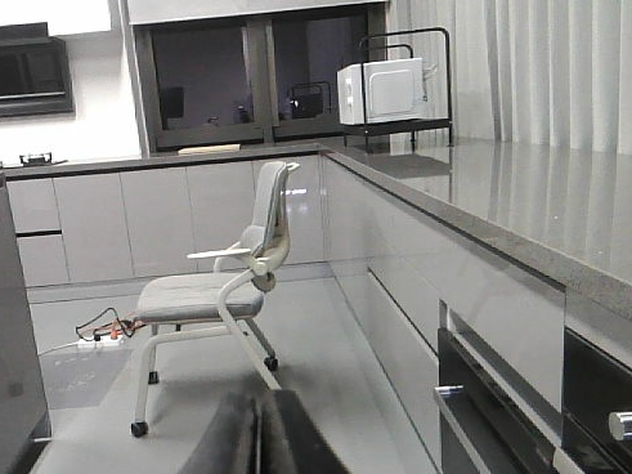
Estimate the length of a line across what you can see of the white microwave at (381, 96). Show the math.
Actual span ≈ 23.7 cm
Edge pixels: (379, 62), (384, 121)
Span in the image = √((384 - 379)² + (121 - 62)²) = 59 px
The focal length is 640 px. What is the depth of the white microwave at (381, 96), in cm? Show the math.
Depth = focal length × actual span / span in the image = 640 × 23.7 / 59 = 257.1 cm
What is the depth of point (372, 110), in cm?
267.6
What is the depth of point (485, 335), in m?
1.150
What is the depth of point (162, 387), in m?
2.569
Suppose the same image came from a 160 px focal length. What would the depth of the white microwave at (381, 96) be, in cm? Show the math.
Depth = focal length × actual span / span in the image = 160 × 23.7 / 59 = 64.3 cm
